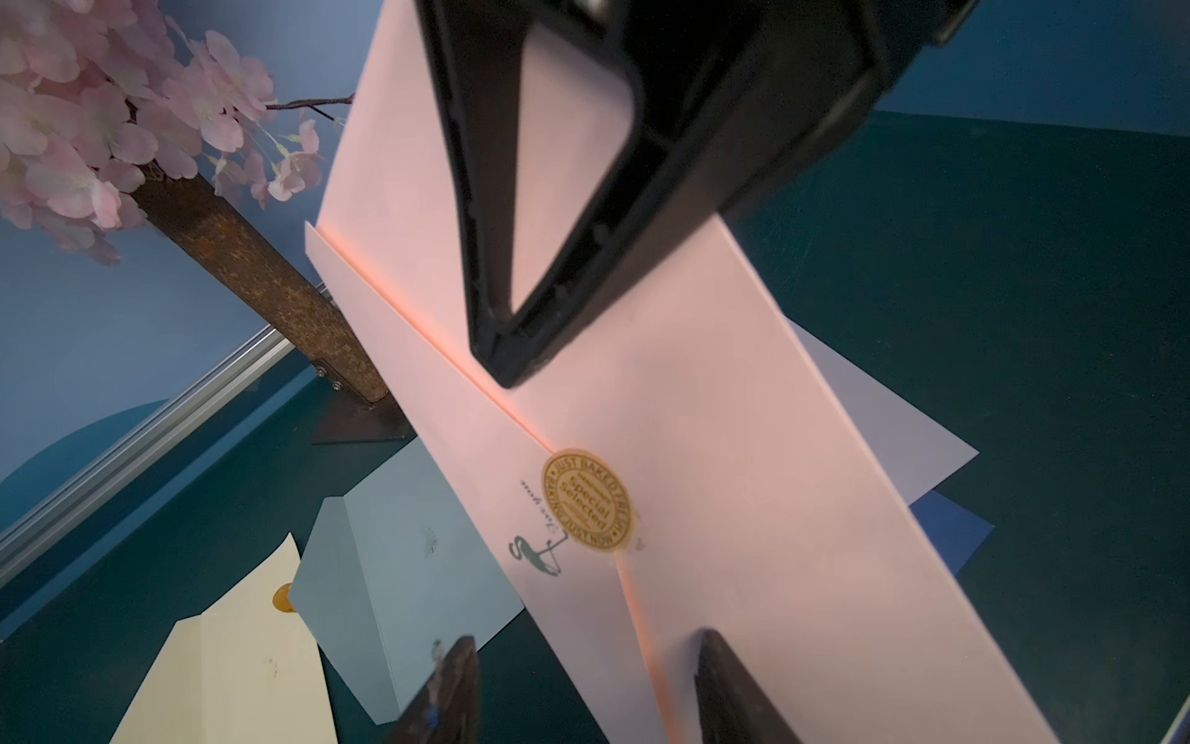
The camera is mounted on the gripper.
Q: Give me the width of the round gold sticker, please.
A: 27 millimetres
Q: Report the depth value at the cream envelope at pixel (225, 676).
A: 353 millimetres
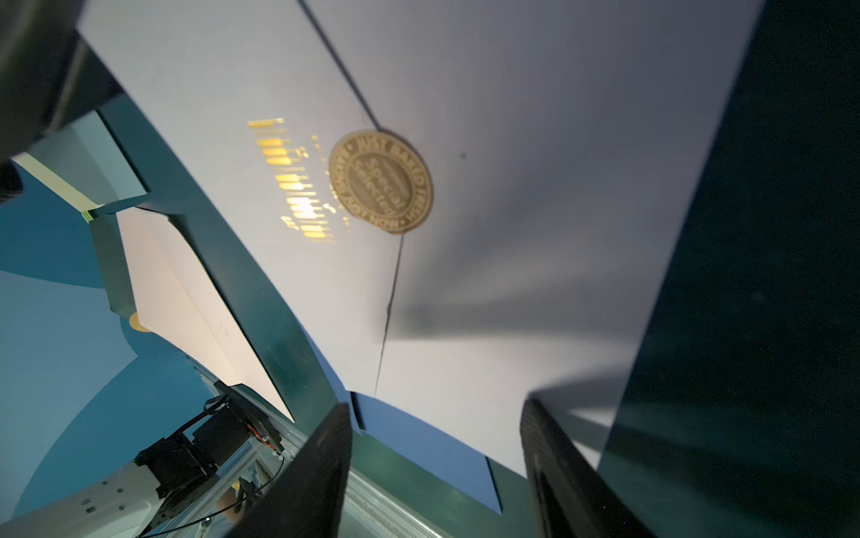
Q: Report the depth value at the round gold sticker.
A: 82 millimetres
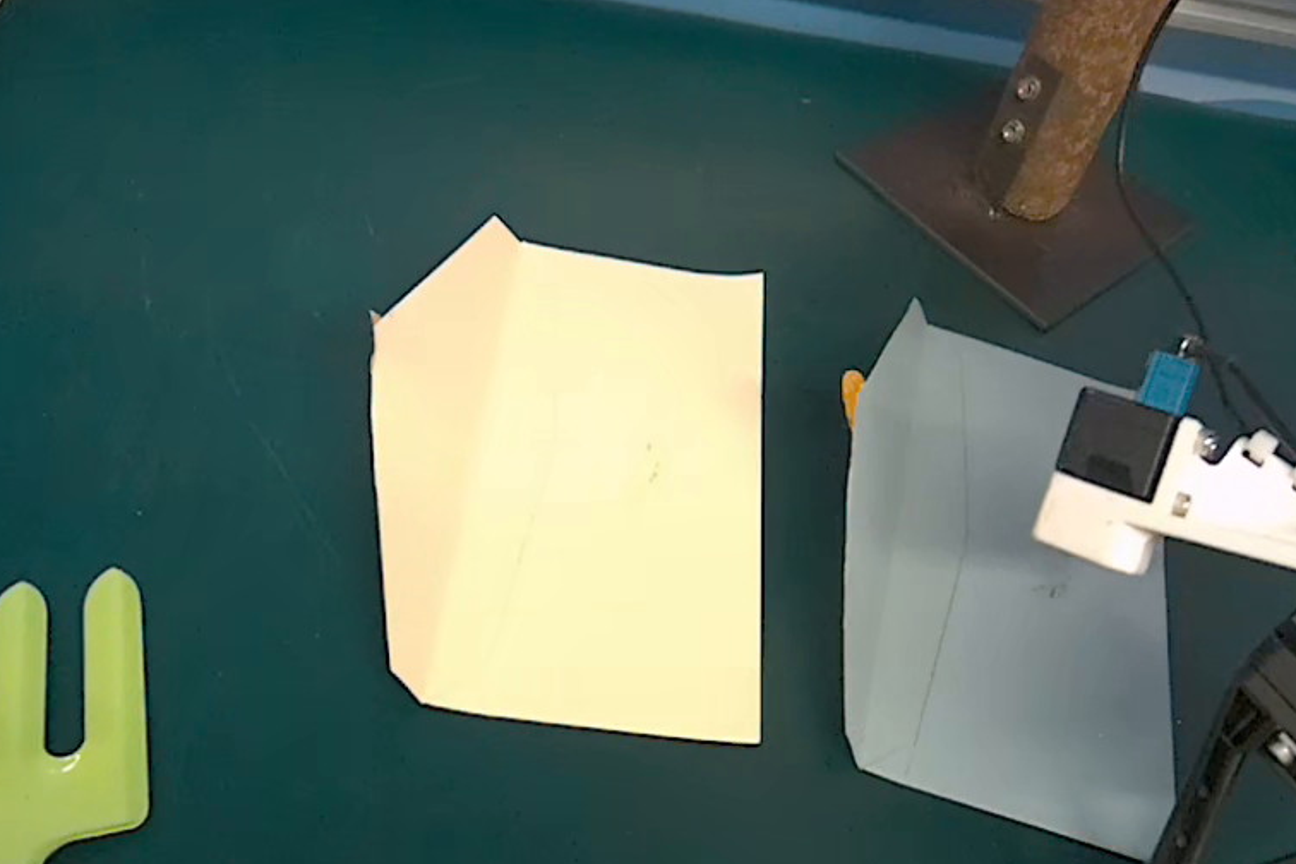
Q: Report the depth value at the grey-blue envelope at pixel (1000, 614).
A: 423 millimetres
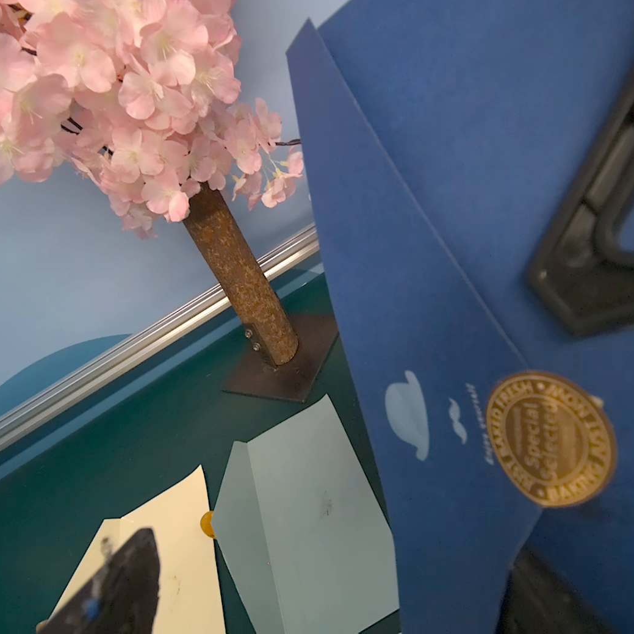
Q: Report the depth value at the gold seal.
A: 71 millimetres
